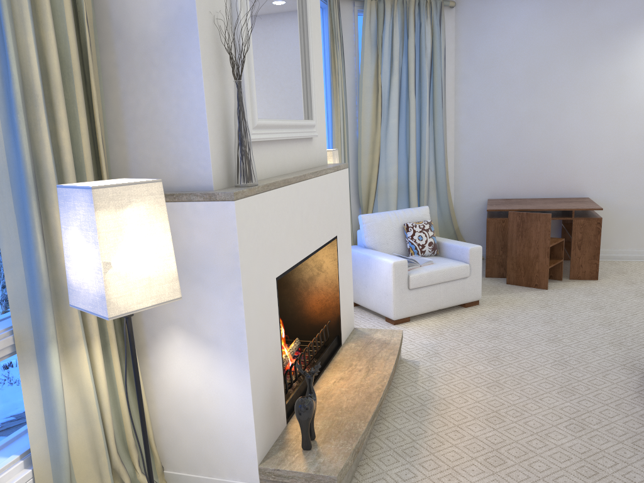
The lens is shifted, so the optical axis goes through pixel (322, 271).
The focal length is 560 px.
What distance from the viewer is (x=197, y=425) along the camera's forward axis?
199 cm

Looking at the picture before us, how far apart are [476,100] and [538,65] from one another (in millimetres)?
600

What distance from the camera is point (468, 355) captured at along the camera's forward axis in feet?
10.7

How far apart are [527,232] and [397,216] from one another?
1104 mm

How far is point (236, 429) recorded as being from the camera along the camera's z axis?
1.95m

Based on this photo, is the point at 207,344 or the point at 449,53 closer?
the point at 207,344

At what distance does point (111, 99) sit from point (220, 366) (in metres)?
0.96

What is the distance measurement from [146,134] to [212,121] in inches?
9.1

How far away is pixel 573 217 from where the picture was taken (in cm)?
457

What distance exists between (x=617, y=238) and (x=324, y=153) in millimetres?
3544

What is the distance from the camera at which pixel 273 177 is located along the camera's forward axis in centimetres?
229

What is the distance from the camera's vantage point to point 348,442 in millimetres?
2082

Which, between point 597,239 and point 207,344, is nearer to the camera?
point 207,344

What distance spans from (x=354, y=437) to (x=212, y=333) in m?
0.69

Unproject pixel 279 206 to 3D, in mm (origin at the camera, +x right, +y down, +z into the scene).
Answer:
(-160, -245, 2103)

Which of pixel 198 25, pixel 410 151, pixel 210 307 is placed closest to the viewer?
pixel 198 25

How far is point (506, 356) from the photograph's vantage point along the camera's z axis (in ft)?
10.5

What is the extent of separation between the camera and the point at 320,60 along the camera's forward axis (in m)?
2.89

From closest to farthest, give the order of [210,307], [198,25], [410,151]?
1. [198,25]
2. [210,307]
3. [410,151]

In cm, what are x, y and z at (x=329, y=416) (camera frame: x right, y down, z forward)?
(3, 59, 228)

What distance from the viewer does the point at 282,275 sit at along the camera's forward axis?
2.15 m

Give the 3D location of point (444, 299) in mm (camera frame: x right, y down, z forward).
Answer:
(876, 197, 3966)
